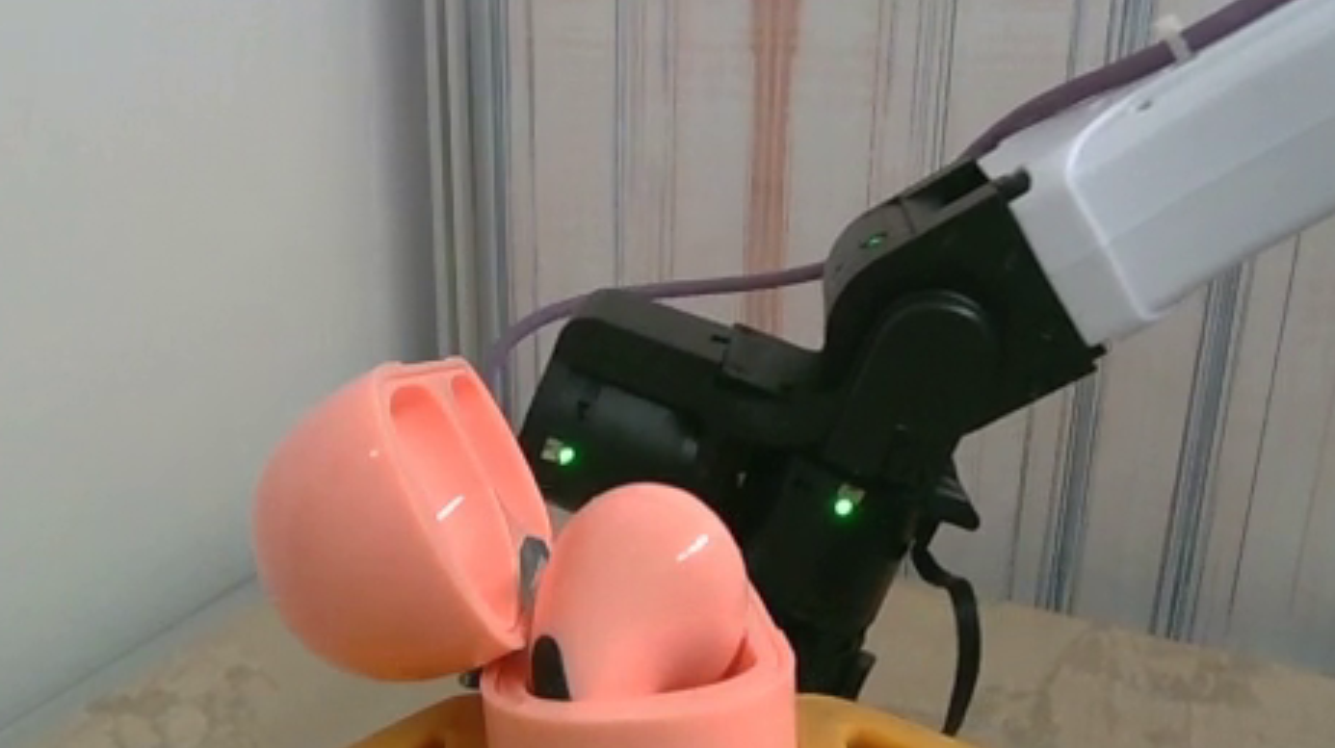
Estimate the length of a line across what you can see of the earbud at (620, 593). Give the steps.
True size: about 1.5 cm
Edge pixels: (536, 593), (749, 593)
Size in the image = 749 - 536 = 213 px
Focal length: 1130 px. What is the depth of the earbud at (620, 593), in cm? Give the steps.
Depth = focal length * true size / size in the image = 1130 * 1.5 / 213 = 8.0 cm
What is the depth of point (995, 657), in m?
0.659
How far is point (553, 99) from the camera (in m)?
0.854
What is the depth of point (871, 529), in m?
0.334
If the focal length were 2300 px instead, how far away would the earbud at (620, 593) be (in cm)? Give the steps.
Depth = focal length * true size / size in the image = 2300 * 1.5 / 213 = 16.2 cm
